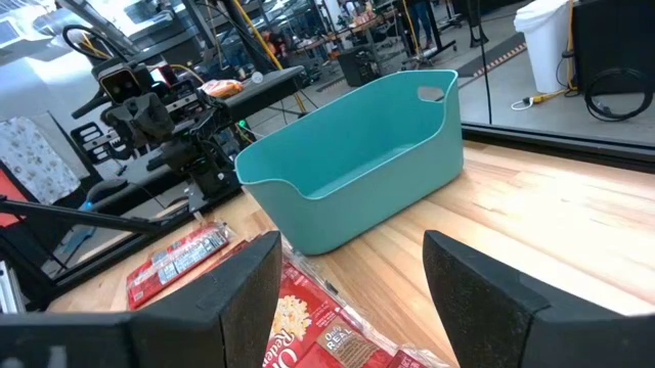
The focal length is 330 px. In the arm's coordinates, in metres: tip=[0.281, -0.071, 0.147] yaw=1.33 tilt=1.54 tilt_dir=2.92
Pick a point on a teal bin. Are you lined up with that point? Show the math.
Teal bin: pixel (362, 157)
Where the gripper would land if lowered straight down: below the image
Offset right in the image ≈ 0.003 m
Offset up in the image ≈ 0.413 m
Image right, in the arm's axes = (cos(yaw), sin(yaw)) = (cos(1.33), sin(1.33)) = (0.238, 0.971)
Image up, in the arm's axes = (-sin(yaw), cos(yaw)) = (-0.971, 0.238)
Move = offset right * image right + offset up * image up = 0.003 * (0.238, 0.971) + 0.413 * (-0.971, 0.238) = (-0.400, 0.101) m
New position = tip + move = (0.281, -0.071) + (-0.400, 0.101) = (-0.119, 0.030) m
Distance to move = sqrt((-0.400)^2 + 0.101^2) = 0.413 m
Lined up (within 0.02 m)? 0.413 >= 0.02, so no
